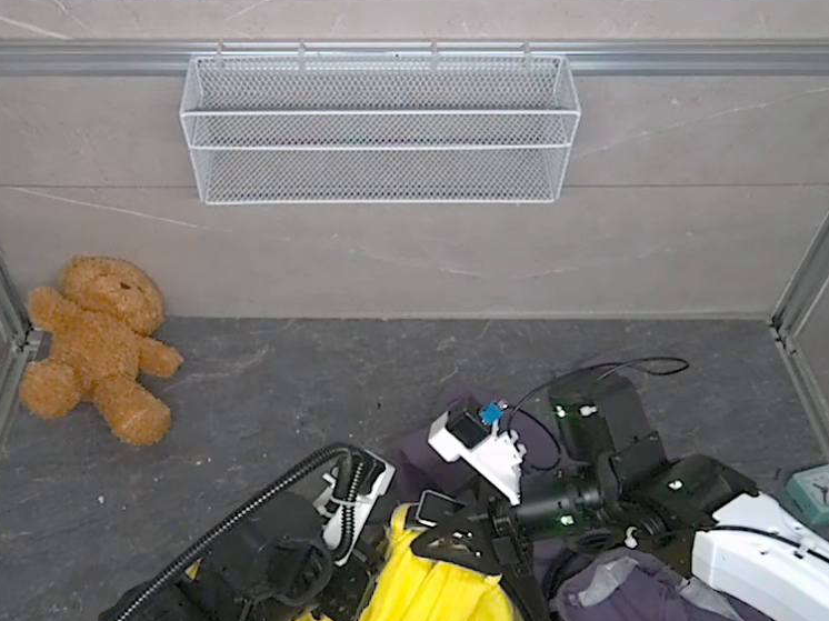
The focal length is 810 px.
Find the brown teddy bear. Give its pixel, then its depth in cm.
(97, 328), 109.7 cm
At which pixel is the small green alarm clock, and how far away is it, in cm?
(820, 493), 101.2 cm
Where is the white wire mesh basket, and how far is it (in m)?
(236, 130), 0.910 m
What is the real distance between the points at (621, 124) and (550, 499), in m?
0.575
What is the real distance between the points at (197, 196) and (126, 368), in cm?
28.2
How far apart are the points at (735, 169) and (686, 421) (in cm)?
34.1
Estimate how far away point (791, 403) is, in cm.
115.0
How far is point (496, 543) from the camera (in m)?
0.667
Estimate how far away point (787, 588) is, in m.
0.517
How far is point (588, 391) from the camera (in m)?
0.629
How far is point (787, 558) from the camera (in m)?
0.525
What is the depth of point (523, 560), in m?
0.672
